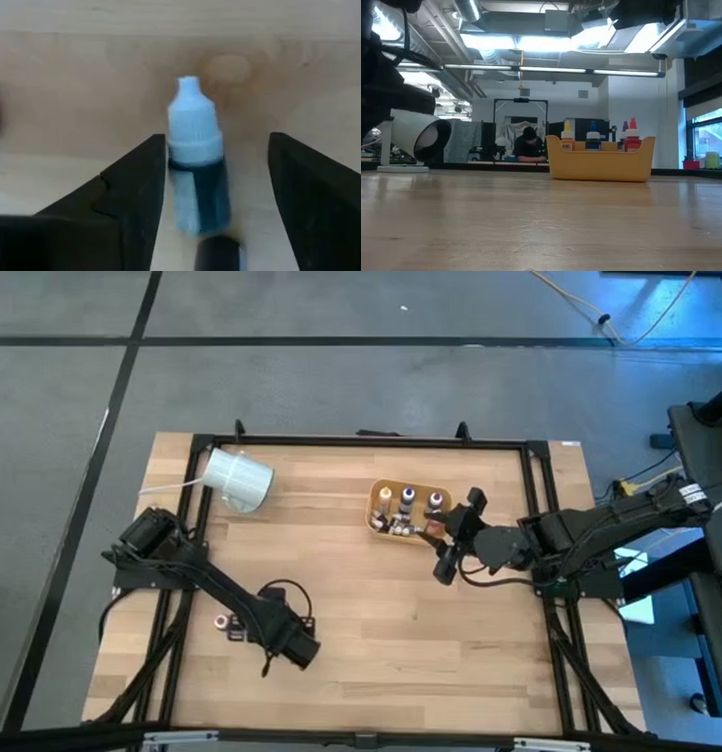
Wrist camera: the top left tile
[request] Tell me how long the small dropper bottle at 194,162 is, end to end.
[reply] Approx. 5 cm
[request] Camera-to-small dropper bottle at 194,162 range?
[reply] Approx. 9 cm
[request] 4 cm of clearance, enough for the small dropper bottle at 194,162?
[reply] Yes
